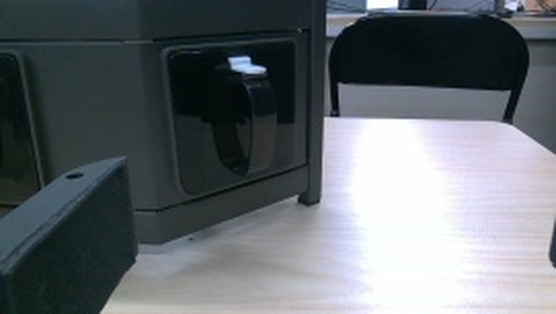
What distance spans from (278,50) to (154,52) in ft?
0.19

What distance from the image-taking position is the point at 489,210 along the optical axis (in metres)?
0.24

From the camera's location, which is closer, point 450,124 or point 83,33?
point 83,33

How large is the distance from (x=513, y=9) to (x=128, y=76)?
197.1cm

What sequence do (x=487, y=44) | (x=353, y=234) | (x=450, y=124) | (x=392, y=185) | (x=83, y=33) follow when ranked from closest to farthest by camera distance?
(x=83, y=33)
(x=353, y=234)
(x=392, y=185)
(x=450, y=124)
(x=487, y=44)

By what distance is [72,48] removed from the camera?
170mm

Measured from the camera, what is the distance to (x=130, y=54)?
0.17 meters

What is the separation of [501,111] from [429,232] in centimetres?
96.0

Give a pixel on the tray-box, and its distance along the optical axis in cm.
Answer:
(93, 15), 16.5 cm

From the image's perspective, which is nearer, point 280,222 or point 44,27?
point 44,27

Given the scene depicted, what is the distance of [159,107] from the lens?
0.17 meters

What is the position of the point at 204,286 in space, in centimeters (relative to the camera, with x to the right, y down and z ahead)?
(-2.9, 5.1, 18.0)

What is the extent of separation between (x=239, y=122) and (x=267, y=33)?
0.144 feet

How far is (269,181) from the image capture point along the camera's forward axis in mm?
222

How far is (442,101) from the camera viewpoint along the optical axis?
1127mm

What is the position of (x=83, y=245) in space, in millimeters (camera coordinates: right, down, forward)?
(-32, 15, 76)

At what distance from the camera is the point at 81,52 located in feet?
0.56

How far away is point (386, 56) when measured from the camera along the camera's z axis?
1006 millimetres
